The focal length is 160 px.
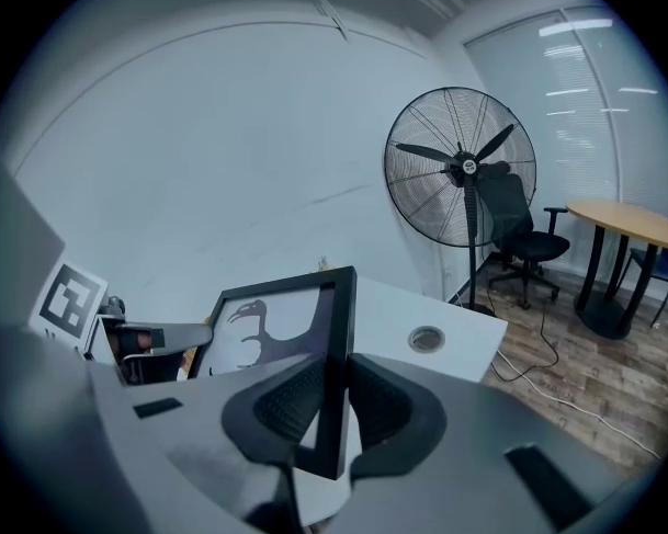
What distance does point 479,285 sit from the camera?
1229 millimetres

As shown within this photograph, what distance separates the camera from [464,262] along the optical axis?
1.183 metres

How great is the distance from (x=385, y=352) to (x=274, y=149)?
0.695m

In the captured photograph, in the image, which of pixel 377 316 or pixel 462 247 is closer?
pixel 377 316

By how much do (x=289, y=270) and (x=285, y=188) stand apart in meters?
0.301

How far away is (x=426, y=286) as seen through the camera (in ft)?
3.217

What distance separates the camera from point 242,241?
52.7 centimetres

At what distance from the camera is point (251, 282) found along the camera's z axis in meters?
0.560

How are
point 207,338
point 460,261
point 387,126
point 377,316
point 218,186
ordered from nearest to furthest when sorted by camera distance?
point 207,338 < point 377,316 < point 218,186 < point 387,126 < point 460,261

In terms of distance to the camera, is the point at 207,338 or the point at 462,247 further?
the point at 462,247

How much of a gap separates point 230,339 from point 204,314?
1.695 feet

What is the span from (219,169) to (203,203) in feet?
0.414

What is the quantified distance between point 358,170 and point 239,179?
0.472m

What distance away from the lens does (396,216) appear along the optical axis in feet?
2.557

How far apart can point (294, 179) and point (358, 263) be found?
17.07 inches

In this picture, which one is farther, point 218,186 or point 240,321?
point 218,186

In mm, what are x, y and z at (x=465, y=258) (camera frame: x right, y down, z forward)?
(1118, -77, 1177)

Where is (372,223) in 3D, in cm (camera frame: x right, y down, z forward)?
(17.4, -20.0, 72.7)

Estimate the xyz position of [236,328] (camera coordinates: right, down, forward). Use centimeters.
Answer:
(-9.8, 6.1, 14.7)

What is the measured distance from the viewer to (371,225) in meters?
0.726

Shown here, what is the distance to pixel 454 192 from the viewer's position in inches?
25.62

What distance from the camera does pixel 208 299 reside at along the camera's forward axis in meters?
0.504

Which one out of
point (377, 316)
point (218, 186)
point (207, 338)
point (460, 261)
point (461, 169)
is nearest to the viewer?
point (207, 338)
